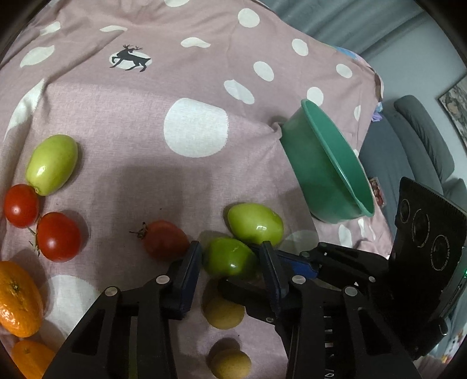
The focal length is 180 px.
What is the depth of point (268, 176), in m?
0.190
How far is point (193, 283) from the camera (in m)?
0.086
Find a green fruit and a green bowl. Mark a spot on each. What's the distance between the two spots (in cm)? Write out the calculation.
Green fruit: pixel (253, 223), depth ≈ 13.6 cm
Green bowl: pixel (334, 186), depth ≈ 17.2 cm
Gap across the image ≈ 10.1 cm
Depth gap = 17.2 − 13.6 = 3.6 cm
Distance = √(gap across the image² + depth gap²) = √(10.1² + 3.6²) = 10.7 cm
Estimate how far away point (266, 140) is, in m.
0.198
